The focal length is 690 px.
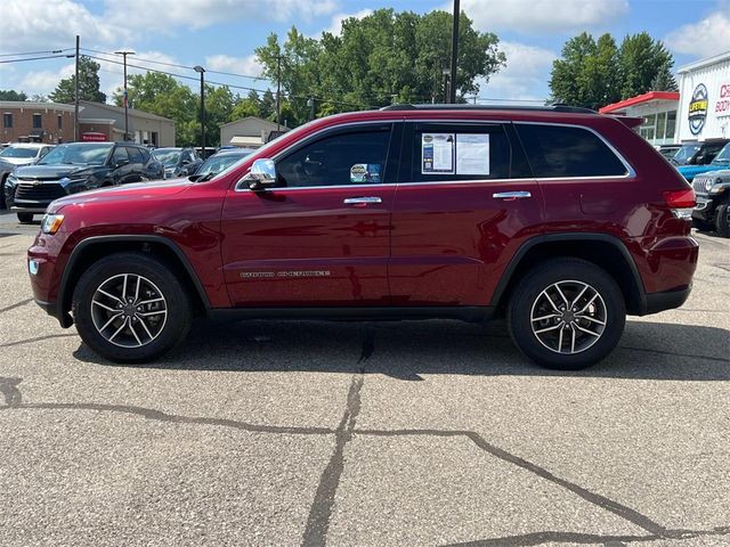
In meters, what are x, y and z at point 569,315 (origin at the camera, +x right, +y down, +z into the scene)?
(1.52, 0.31, 5.11)

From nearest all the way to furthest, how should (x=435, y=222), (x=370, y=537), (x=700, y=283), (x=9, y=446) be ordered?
(x=370, y=537) → (x=9, y=446) → (x=435, y=222) → (x=700, y=283)

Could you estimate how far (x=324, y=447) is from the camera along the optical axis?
3779 millimetres

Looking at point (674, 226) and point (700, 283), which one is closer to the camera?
point (674, 226)

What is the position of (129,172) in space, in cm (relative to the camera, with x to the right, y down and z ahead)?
(-527, -226, 1538)

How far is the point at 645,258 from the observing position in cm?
503

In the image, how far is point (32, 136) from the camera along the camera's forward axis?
69188mm

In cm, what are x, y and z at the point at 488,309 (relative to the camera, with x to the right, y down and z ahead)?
(93, 27, 515)

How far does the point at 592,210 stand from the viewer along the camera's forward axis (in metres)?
4.98

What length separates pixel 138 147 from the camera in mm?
16391

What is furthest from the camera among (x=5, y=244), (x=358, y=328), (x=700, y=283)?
(x=5, y=244)

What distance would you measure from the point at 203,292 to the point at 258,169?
39.8 inches

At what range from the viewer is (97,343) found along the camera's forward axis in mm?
5141

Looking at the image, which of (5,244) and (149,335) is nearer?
(149,335)

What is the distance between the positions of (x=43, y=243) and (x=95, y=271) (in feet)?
1.61

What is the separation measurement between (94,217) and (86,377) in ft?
3.81

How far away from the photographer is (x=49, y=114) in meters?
71.7

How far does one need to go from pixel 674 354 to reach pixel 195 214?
3.97m

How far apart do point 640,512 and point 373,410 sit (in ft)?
5.54

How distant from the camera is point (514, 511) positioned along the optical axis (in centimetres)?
314

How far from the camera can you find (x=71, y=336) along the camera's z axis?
5922 mm

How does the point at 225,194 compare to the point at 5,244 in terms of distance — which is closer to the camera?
the point at 225,194

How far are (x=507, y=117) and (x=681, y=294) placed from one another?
186 cm
